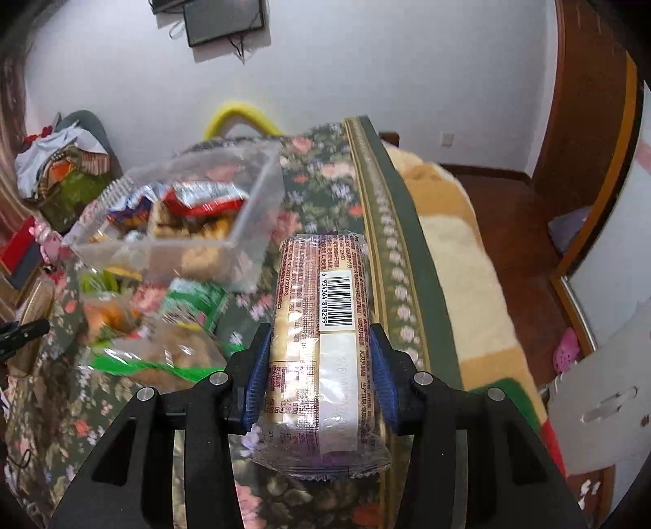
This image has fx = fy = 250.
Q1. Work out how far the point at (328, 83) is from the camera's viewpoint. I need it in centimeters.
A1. 107.7

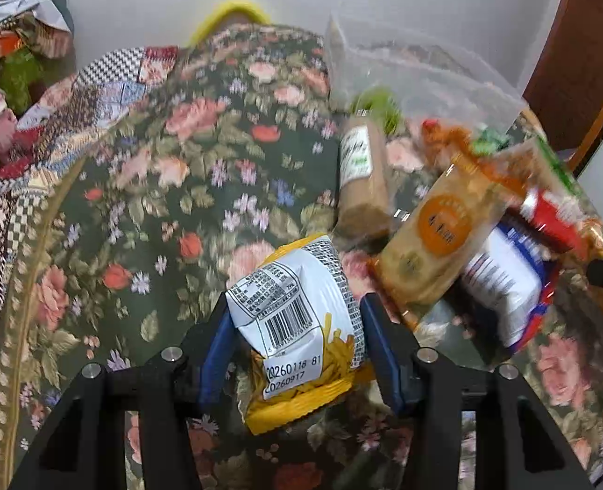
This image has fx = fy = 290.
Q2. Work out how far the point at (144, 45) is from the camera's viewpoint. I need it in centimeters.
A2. 100.8

